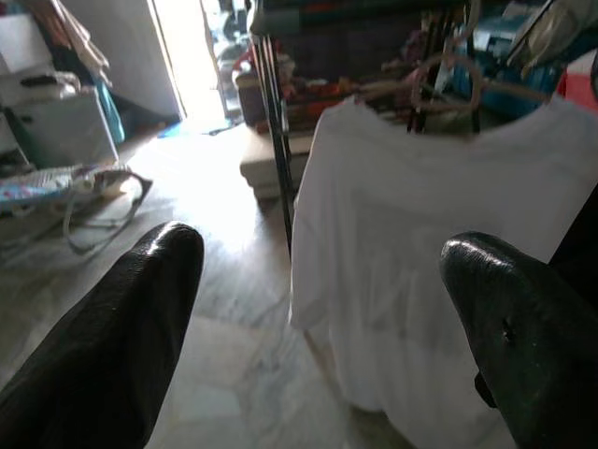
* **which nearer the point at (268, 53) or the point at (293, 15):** point at (293, 15)
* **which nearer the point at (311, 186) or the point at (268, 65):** point at (311, 186)
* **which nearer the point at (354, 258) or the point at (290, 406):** point at (354, 258)
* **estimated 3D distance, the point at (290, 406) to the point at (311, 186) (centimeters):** 57.3
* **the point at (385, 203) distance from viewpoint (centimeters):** 57.1
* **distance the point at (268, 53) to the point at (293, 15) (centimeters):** 75.5
